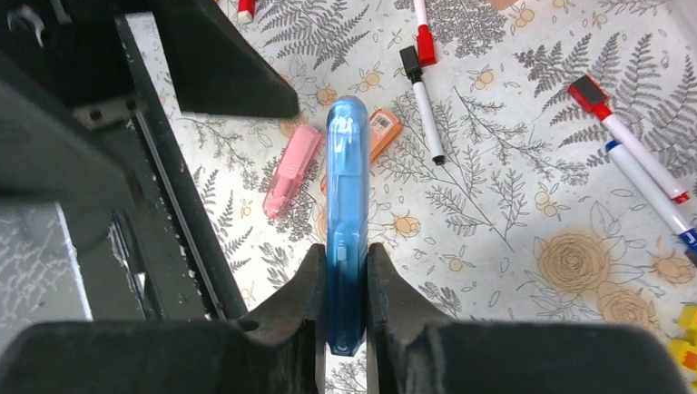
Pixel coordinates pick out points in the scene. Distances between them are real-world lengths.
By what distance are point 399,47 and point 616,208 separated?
211 millimetres

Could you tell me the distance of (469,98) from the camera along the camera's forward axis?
313 millimetres

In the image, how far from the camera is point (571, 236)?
266mm

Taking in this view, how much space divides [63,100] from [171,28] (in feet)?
0.193

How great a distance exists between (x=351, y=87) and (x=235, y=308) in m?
0.220

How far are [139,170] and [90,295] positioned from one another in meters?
0.135

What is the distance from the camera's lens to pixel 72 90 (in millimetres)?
179

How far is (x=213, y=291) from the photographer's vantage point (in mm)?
354

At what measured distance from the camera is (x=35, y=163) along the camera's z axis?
0.114 m

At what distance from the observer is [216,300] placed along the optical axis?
0.351m

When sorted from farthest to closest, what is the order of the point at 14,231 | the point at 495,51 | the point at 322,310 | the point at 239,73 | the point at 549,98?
the point at 14,231 > the point at 495,51 > the point at 549,98 > the point at 239,73 > the point at 322,310

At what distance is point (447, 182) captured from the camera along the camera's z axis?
0.993ft

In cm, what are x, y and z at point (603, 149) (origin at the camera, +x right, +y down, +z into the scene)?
(17.8, -3.3, 27.2)

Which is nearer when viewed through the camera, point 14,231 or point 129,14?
point 129,14

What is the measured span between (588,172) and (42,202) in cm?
30.4

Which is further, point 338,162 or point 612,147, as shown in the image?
point 612,147

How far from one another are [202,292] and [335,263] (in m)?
0.275

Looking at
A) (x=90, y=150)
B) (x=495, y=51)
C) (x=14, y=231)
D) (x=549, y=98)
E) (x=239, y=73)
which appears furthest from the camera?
(x=14, y=231)

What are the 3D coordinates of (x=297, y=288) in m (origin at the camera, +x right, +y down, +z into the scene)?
(-0.013, 0.023, 0.097)

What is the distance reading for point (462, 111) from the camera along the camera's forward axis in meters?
0.312

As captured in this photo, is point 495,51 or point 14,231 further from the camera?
point 14,231

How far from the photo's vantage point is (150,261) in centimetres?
37.9

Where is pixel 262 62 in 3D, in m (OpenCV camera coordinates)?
(-0.039, -0.062, 0.182)
